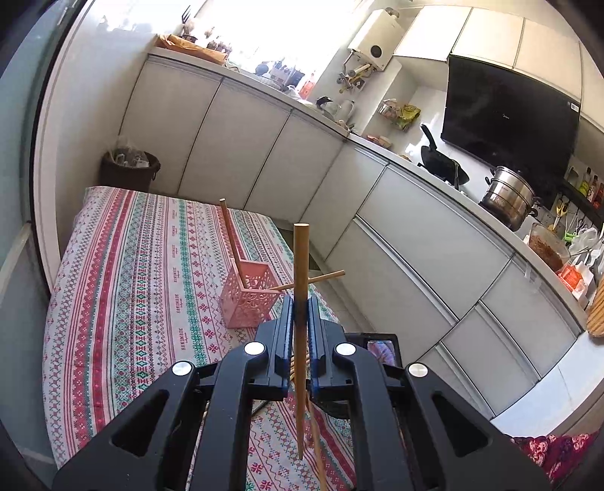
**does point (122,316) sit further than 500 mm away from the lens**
no

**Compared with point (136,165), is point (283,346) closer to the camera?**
yes

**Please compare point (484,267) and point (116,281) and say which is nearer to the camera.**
point (116,281)

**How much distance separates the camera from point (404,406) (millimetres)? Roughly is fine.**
56

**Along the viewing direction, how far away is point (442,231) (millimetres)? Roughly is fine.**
806

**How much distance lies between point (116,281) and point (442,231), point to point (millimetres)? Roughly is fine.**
1021

